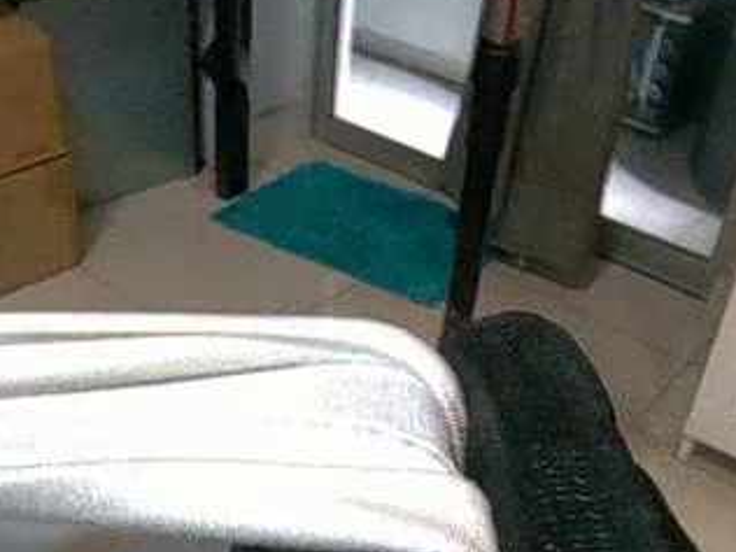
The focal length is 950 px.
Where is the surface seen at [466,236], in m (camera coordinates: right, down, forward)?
(0.069, -0.027, 0.656)

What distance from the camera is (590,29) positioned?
4.237ft

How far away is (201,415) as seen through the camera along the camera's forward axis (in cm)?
7.5

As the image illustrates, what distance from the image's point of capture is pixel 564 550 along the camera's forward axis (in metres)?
0.061

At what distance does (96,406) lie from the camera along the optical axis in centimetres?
7.7

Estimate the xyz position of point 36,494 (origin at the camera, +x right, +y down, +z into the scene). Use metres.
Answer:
(-0.025, 0.017, 0.071)

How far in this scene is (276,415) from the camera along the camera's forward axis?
0.073 metres

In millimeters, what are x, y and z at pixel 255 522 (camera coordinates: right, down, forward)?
(-8, 17, 64)

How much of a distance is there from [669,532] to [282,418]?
0.030m

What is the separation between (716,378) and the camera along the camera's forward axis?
3.772 ft

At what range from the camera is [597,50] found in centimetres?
130.3

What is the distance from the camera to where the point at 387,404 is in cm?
7.5

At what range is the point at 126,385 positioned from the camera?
7.9 cm
